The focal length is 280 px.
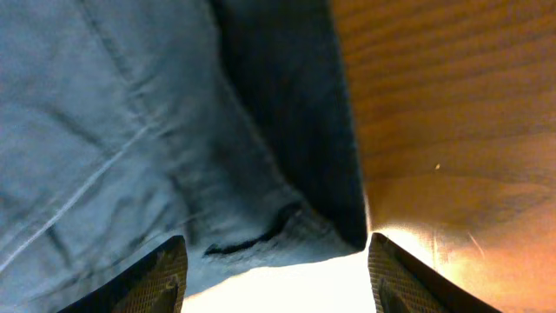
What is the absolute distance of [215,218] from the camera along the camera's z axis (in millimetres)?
112

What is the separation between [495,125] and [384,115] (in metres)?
0.03

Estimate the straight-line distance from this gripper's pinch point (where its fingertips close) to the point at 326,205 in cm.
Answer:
2.5

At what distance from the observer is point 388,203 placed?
0.10m

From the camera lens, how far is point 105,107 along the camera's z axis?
0.11 m

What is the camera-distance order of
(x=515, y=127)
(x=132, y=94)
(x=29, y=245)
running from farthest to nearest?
(x=29, y=245) → (x=132, y=94) → (x=515, y=127)

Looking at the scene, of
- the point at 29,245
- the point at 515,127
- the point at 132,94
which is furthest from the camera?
the point at 29,245

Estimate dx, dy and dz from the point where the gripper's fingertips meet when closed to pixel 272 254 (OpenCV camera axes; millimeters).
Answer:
(-1, 4, 17)

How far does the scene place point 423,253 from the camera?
0.10 m

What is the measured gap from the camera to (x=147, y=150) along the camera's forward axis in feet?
0.36

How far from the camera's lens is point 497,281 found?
97 millimetres

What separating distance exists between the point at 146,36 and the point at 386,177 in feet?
0.30

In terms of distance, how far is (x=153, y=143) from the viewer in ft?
0.35

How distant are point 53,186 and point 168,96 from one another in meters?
0.07

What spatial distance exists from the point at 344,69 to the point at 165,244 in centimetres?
7.6

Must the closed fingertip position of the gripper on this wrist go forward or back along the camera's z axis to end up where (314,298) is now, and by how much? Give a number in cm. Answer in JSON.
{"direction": "forward", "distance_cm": 2.2}

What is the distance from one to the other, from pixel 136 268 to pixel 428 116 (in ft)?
0.30

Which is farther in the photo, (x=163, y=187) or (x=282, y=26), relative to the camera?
(x=163, y=187)

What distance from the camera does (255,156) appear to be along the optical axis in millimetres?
101

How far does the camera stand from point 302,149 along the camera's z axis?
9.6 cm

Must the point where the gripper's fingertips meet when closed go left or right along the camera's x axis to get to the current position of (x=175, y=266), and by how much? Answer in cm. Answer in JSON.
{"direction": "left", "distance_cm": 3.0}

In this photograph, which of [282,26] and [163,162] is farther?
[163,162]

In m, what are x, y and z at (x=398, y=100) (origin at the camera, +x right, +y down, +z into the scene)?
(0.038, -0.017, 0.086)

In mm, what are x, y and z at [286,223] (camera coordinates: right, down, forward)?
(4, 25, 106)

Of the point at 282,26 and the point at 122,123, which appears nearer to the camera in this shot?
the point at 282,26

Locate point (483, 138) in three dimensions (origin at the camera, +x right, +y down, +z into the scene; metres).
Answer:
(0.062, -0.005, 0.084)

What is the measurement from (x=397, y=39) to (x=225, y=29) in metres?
0.05
